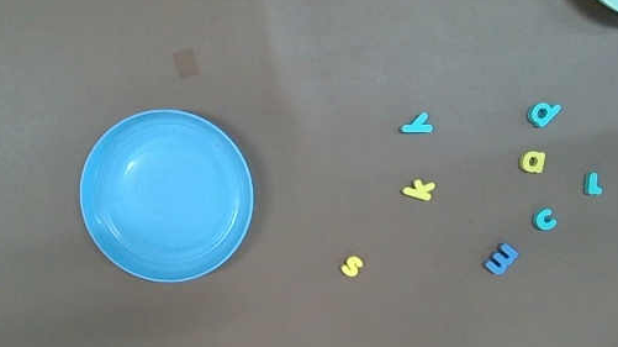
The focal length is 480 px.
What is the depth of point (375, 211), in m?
0.569
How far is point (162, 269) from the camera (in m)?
0.565
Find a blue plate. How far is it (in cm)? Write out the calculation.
Pixel: (168, 194)
Edge pixels: (80, 196), (253, 196)
Span in the image = 253 - 80 = 173 px
Actual span ≈ 19.6 cm
Distance from the camera = focal length · actual span / span in the image = 480 · 19.6 / 173 = 54.4 cm
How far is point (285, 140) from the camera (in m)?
0.556
